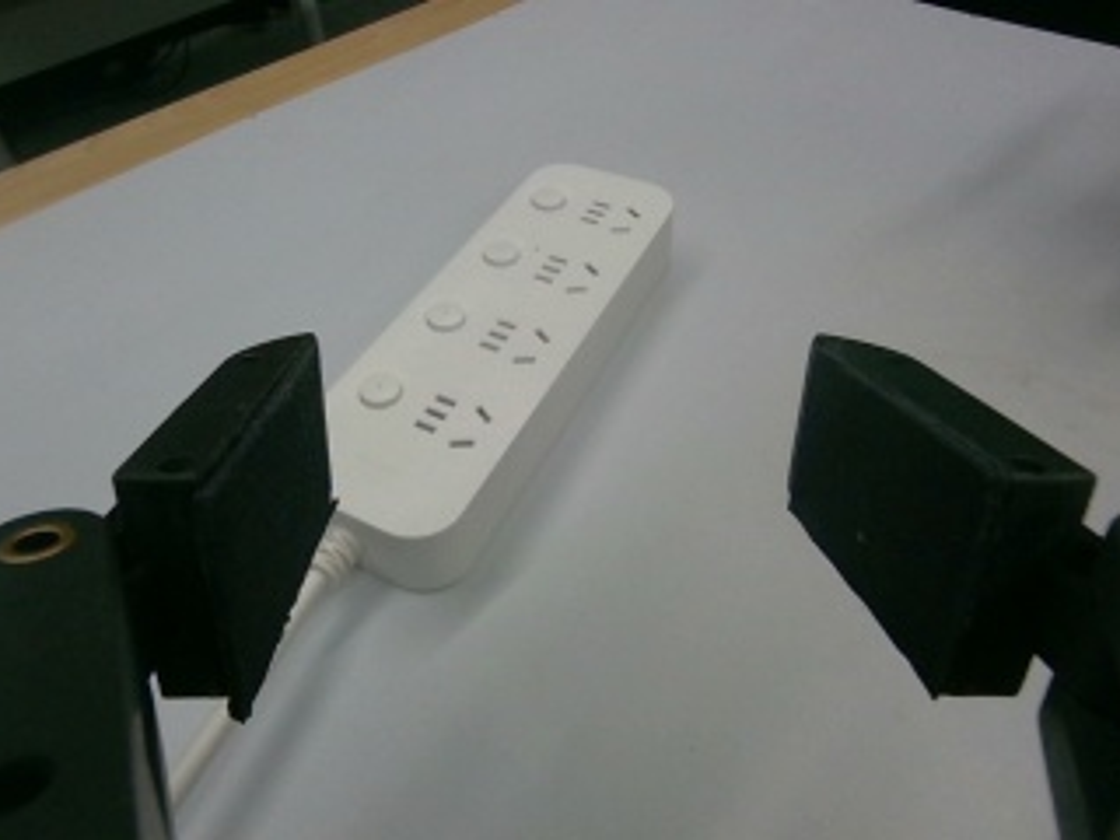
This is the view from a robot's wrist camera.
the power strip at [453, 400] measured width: 7 cm
